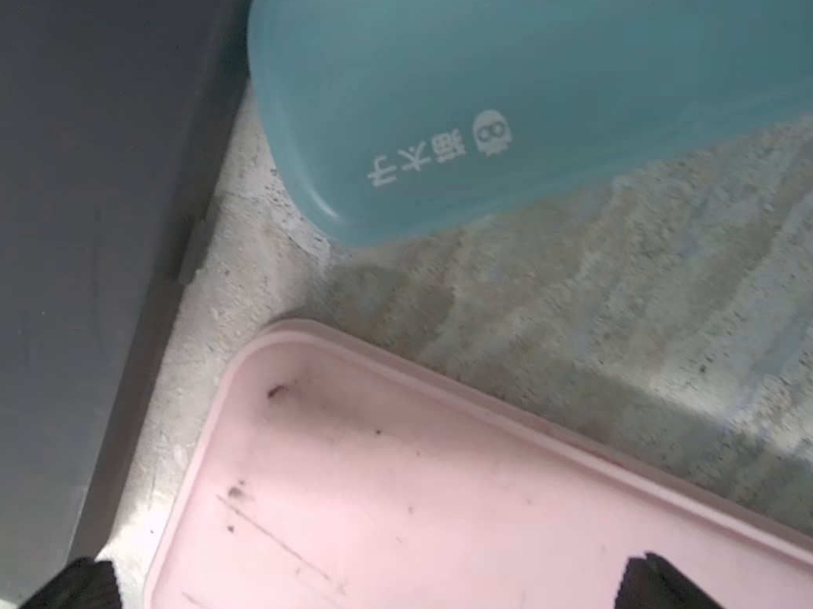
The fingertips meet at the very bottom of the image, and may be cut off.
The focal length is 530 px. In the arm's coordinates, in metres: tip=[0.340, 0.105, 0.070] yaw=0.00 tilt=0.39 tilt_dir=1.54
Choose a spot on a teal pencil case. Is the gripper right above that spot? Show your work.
Teal pencil case: at (651, 23)
Where the gripper would land: (351, 487)
Gap right in the picture ≈ 0.079 m
Gap up in the picture ≈ 0.113 m
Picture right, in the arm's axes = (cos(yaw), sin(yaw)) = (cos(0.00), sin(0.00)) = (1.000, 0.000)
Picture up, in the arm's axes = (-sin(yaw), cos(yaw)) = (0.000, 1.000)
Move = gap right × picture right + gap up × picture up = 0.079 × (1.000, 0.000) + 0.113 × (0.000, 1.000) = (0.079, 0.113) m
Target = tip + move = (0.340, 0.105) + (0.079, 0.113) = (0.419, 0.218) m
Distance to move = √(0.079² + 0.113²) = 0.138 m
Lined up (within 0.02 m)? 0.138 ≥ 0.02, so no
